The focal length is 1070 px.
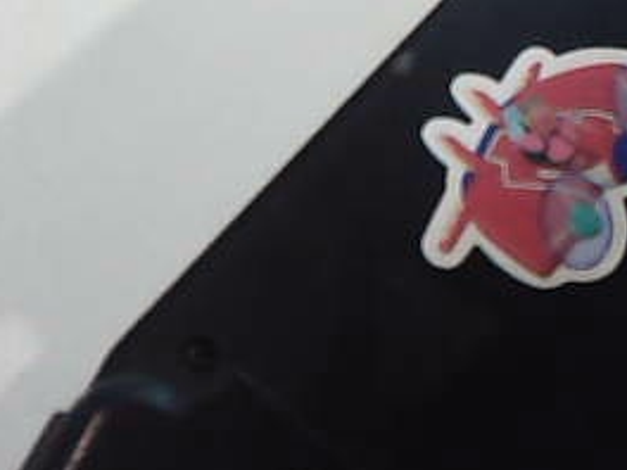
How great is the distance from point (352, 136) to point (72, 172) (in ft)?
0.150

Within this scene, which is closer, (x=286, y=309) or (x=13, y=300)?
(x=286, y=309)

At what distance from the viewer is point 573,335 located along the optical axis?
0.146 meters

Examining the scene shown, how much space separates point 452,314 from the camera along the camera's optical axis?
0.144 metres

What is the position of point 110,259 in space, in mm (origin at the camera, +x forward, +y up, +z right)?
(166, -3, -30)

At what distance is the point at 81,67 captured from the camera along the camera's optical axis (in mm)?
174

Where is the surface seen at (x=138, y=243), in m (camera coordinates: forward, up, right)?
(0.168, -0.001, -0.026)

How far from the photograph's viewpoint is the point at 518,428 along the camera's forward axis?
14.0cm

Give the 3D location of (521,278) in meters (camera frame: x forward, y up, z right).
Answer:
(0.147, -0.006, 0.028)

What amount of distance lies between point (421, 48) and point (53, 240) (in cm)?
6.1

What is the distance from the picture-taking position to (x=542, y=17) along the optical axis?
0.537ft

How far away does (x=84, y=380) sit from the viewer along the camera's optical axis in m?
0.160

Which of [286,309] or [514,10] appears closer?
[286,309]

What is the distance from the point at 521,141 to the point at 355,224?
29 mm

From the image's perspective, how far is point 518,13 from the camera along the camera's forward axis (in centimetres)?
16.3

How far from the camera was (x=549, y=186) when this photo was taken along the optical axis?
153 millimetres

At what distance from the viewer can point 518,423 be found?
14.0 cm

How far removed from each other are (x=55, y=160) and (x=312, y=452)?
6.7 centimetres

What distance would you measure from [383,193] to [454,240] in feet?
0.039
